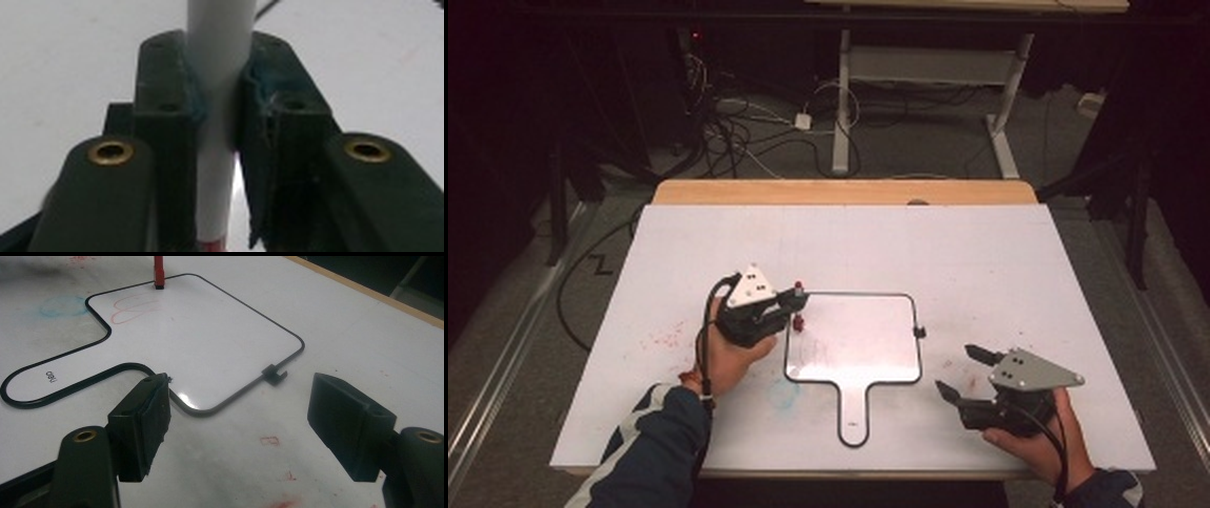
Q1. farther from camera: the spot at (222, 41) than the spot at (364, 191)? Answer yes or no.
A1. yes

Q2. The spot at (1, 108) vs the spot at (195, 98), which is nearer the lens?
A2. spot at (195, 98)

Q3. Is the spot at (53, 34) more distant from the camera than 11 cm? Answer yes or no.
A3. yes

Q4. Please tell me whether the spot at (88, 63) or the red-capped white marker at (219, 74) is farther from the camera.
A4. spot at (88, 63)

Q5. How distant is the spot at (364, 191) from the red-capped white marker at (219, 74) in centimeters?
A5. 3.9

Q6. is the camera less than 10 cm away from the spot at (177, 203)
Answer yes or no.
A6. yes

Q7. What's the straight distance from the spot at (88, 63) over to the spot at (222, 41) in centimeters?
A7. 14.6

